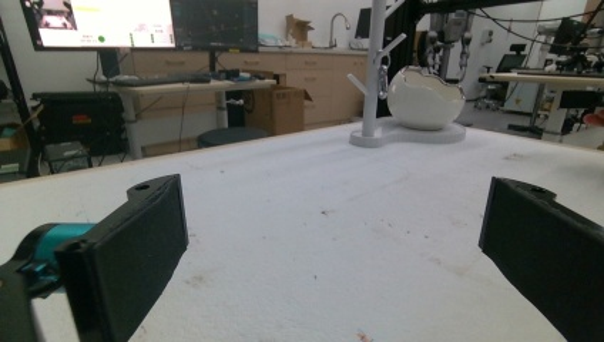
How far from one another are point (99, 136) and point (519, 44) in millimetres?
5052

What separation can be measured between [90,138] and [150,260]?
273.8cm

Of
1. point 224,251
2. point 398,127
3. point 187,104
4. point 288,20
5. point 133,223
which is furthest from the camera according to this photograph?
point 288,20

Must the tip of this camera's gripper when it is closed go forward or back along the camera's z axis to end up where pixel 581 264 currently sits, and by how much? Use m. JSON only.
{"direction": "back", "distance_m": 0.052}

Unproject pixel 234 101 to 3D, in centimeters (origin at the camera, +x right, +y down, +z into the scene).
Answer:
(-45.9, -46.8, 209.4)

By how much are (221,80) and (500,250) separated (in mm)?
1668

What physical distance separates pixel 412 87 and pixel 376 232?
1.164 ft

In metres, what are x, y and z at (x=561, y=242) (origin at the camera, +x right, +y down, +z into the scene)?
(0.056, 0.016, 0.066)

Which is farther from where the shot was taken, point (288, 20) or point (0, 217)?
point (288, 20)

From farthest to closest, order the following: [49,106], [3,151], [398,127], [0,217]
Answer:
[49,106] → [3,151] → [398,127] → [0,217]

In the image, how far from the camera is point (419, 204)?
12.08 inches

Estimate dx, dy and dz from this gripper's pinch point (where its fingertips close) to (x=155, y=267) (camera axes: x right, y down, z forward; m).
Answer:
(-0.044, 0.015, -0.041)

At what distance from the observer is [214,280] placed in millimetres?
198

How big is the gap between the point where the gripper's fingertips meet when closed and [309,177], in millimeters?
256

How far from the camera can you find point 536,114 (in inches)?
128.64

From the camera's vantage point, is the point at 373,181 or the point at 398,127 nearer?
the point at 373,181

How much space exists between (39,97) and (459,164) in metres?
2.695

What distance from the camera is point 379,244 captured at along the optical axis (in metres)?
0.240

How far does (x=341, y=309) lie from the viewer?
177 mm

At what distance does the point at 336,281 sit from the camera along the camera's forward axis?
199mm

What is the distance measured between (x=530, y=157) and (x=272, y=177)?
391 mm

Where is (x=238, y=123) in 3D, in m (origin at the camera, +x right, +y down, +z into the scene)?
(-0.489, -0.367, 2.379)

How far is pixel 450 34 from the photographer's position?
3.156 meters

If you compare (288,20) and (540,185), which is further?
(288,20)

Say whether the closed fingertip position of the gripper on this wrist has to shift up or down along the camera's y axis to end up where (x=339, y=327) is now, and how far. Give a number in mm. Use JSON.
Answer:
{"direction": "down", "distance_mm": 76}

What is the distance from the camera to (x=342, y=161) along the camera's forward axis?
42.5cm

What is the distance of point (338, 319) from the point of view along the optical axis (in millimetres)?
170
